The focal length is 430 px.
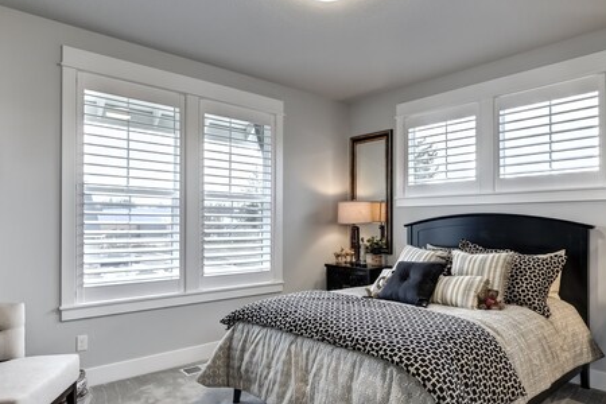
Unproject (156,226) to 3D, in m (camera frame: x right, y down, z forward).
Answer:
(-1.24, 0.22, 3.72)

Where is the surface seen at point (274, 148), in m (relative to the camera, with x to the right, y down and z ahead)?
(-0.30, -0.56, 4.58)

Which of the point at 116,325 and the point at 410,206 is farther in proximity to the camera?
the point at 410,206

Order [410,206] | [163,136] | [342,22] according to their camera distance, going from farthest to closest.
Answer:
1. [410,206]
2. [163,136]
3. [342,22]

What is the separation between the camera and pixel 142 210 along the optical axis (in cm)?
365

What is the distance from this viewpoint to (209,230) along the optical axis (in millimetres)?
4066

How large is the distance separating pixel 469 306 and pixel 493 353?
2.38 ft

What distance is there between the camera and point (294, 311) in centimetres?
264

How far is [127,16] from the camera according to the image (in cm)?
322

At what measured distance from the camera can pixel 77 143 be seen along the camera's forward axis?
11.0 feet

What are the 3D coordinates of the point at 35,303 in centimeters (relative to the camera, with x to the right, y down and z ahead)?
(-192, 74, 316)

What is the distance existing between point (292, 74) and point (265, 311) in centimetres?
255

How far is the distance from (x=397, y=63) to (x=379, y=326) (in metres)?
2.67

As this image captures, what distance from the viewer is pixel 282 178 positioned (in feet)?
15.2

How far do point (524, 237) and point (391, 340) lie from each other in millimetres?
2103

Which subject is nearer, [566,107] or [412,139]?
[566,107]

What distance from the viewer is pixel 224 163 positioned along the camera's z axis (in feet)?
13.8

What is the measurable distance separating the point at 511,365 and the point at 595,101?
7.46 ft

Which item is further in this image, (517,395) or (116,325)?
(116,325)

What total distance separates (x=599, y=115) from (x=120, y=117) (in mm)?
3774

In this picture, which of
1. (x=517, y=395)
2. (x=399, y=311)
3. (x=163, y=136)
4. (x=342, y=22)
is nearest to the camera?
(x=517, y=395)

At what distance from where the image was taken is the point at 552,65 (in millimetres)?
3487

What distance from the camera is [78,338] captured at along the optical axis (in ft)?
10.9
